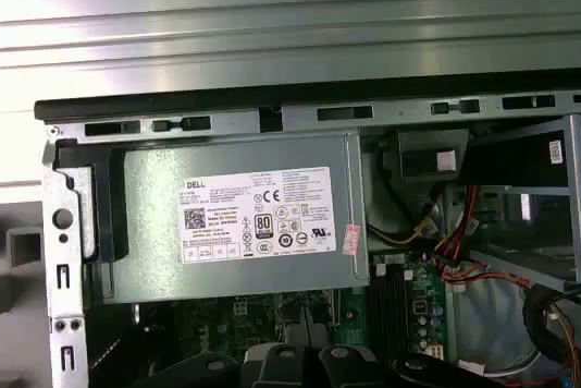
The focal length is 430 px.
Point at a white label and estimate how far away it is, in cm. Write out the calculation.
Location: (262, 214)
Opposite edges: (179, 221), (332, 209)
Size in pixels = √((332 - 179)² + (221 - 209)²) = 153 px
Physical size ≈ 7.6 cm
Depth = focal length · physical size / size in pixels = 430 · 7.6 / 153 = 21.4 cm
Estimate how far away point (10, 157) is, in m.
0.37
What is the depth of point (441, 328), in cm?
35.2
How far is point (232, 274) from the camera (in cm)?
21.4
